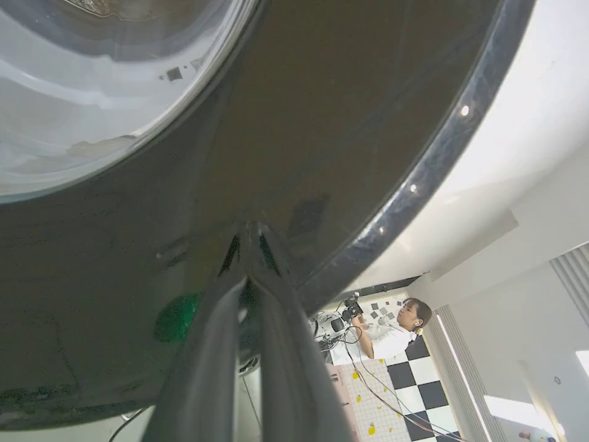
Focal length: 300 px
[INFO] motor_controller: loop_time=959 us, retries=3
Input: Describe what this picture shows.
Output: A close view past a gripper's fingers shows a dark, round-edged surface with a clear rounded object on it, and a person in a white top in a bright room behind.
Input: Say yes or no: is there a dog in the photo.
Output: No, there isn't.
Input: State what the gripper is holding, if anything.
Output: The gripper doesn't appear to be holding anything.
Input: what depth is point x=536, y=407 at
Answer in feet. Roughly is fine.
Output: 11 feet.
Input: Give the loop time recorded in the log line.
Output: The recorded loop time is 959 us.
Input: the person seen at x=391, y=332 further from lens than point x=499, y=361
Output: No.
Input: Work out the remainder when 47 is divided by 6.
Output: The remainder is 5.
